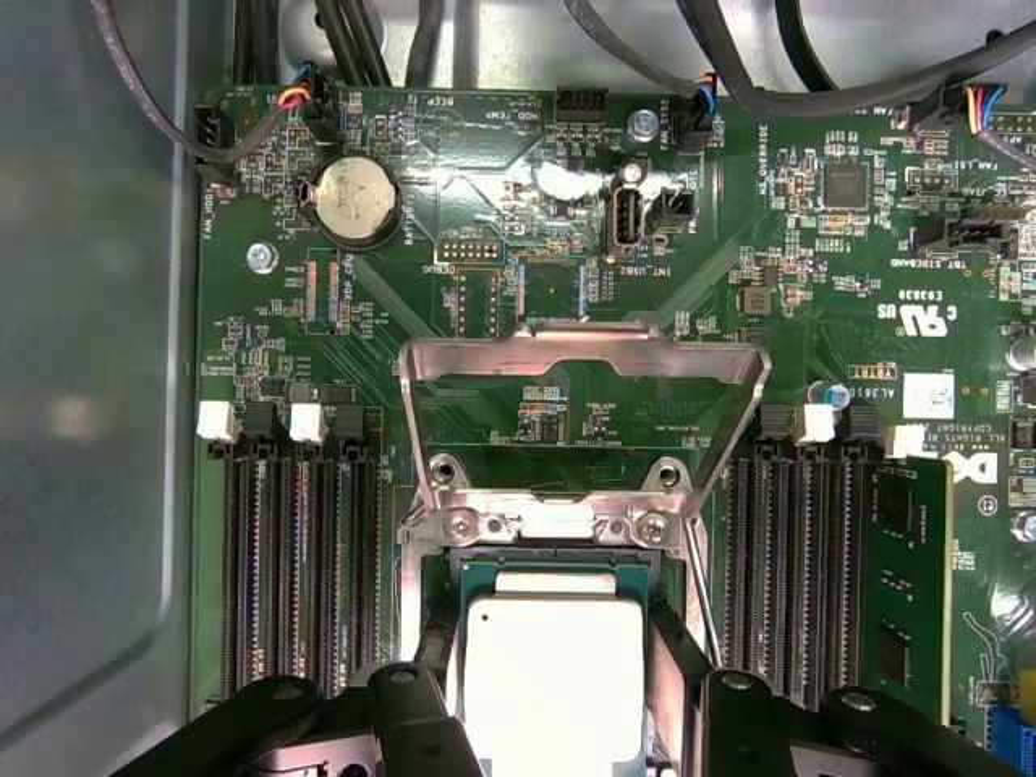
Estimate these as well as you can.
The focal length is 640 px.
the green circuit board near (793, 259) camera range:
16.1 centimeters
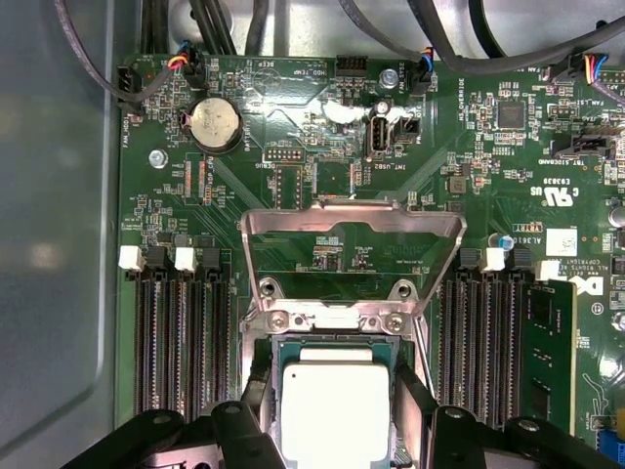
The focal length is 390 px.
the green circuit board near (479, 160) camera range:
16.0 centimeters
